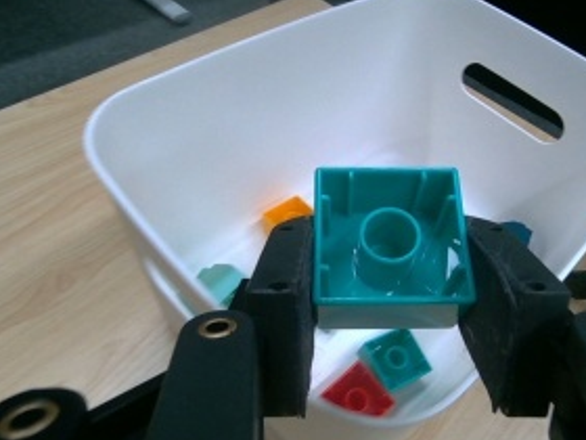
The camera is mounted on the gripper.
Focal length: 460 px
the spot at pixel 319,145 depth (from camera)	33.3 centimeters
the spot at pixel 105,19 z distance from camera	160.6 centimeters
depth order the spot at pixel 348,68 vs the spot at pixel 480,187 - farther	the spot at pixel 480,187
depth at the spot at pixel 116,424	6.4 centimeters
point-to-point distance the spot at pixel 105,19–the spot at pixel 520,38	163.3 centimeters
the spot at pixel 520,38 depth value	27.5 centimeters
